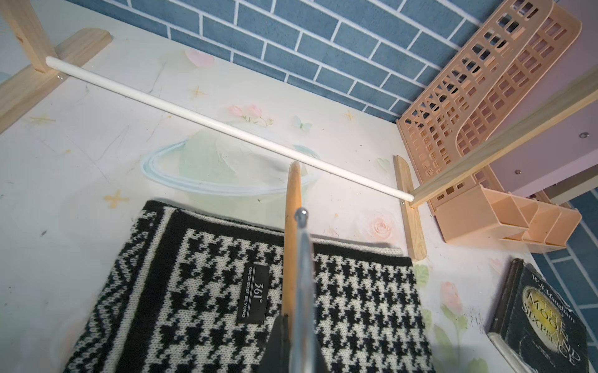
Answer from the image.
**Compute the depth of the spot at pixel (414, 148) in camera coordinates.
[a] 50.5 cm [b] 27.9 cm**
[a]

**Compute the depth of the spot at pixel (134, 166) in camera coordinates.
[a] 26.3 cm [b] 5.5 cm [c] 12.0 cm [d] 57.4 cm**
[a]

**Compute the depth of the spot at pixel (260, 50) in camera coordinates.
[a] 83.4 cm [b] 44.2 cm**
[b]

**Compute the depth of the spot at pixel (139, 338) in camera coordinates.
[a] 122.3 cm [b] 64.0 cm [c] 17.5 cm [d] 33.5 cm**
[c]

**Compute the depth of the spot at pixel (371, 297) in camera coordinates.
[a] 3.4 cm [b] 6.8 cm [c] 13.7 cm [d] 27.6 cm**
[d]

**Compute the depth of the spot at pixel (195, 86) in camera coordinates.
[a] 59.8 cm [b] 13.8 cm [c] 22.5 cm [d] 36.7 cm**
[d]

